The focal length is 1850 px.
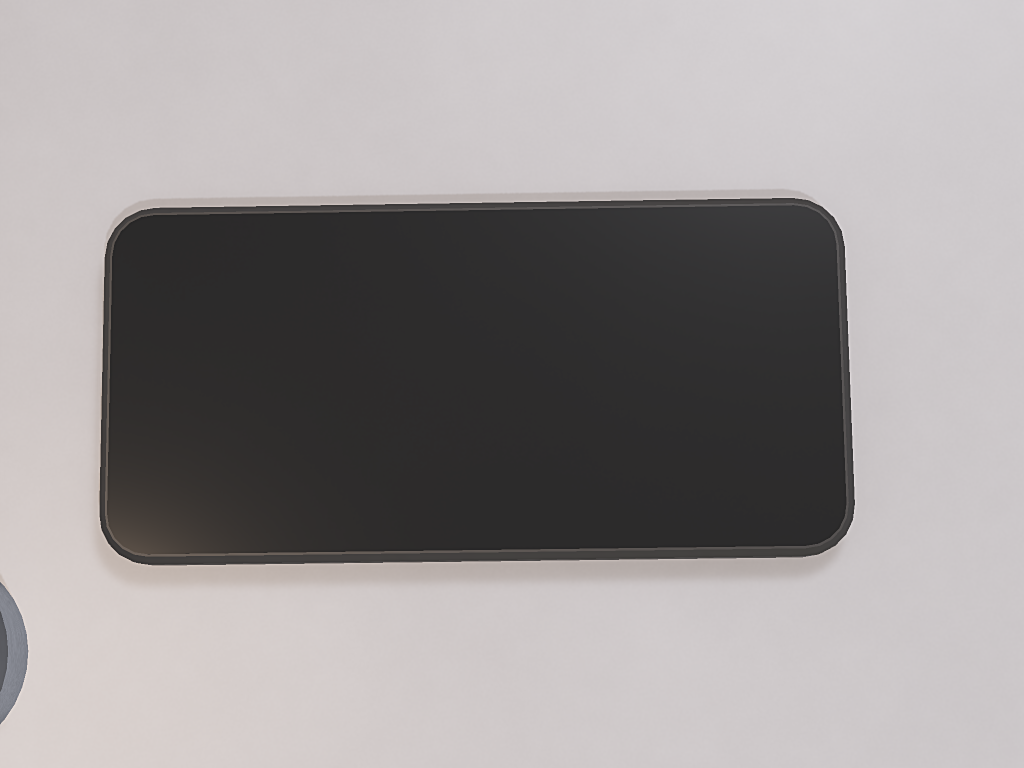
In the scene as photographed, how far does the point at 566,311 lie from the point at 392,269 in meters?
0.037

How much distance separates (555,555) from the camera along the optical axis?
0.379 m

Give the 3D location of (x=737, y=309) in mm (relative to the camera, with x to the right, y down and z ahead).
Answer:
(47, -15, 385)

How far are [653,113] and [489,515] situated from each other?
9.5 centimetres

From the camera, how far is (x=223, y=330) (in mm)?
386

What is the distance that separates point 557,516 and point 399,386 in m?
0.042

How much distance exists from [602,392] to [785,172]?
6.4 centimetres

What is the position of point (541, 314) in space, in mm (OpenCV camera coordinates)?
(6, -14, 385)

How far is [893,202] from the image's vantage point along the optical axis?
1.300 ft

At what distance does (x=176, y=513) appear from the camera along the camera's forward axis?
380 millimetres

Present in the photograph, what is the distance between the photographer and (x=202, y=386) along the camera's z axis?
1.261 feet

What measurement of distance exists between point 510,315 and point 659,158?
49 mm

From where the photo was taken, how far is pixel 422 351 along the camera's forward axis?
1.262 ft

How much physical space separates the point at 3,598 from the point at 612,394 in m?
0.132

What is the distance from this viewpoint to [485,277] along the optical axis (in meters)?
0.387

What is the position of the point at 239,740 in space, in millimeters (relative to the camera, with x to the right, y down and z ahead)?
(-56, 74, 382)

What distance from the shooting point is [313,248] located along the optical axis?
38.8 centimetres

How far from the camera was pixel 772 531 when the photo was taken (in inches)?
14.88
